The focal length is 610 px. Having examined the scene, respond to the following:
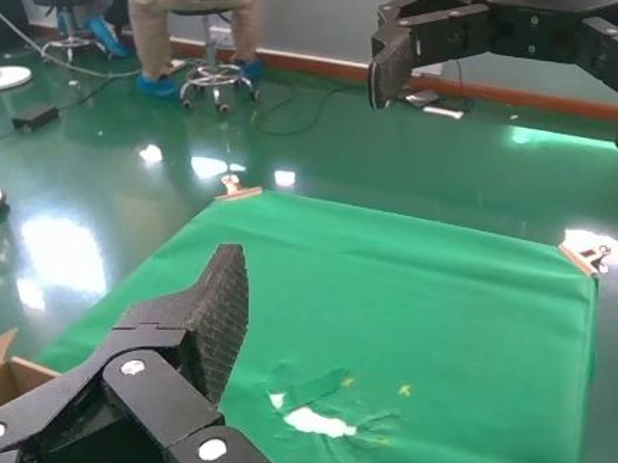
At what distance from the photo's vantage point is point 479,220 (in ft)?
7.579

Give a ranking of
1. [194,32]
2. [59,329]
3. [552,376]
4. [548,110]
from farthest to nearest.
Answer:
[194,32]
[548,110]
[59,329]
[552,376]

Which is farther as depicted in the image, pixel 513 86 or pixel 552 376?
pixel 513 86

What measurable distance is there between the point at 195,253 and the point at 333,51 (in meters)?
2.920

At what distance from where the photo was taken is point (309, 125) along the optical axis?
310.4 cm

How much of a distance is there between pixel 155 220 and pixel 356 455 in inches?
78.89

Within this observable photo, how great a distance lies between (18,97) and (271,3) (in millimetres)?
1472

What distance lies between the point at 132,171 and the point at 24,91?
1287mm

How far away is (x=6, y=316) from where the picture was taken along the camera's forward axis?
2.063 meters

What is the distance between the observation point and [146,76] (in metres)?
3.449

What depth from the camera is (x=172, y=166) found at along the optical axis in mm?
2829

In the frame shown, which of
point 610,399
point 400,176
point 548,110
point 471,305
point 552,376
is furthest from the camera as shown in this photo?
point 548,110

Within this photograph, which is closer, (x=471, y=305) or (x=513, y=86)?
(x=471, y=305)

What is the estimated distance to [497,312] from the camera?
0.727m

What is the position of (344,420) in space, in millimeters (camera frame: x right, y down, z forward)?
(37, 189, 614)

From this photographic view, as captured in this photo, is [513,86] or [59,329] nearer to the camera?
[59,329]

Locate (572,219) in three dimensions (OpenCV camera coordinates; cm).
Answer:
(102.6, -4.7, 226.3)

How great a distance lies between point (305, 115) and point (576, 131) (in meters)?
1.377

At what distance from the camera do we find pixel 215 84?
3367 millimetres

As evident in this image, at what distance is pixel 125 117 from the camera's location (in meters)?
3.293

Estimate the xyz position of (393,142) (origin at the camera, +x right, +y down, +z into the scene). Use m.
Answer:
(0.410, -0.428, 2.903)

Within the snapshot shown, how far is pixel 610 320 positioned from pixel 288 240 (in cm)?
136.5

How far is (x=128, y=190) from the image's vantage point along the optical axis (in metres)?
2.680
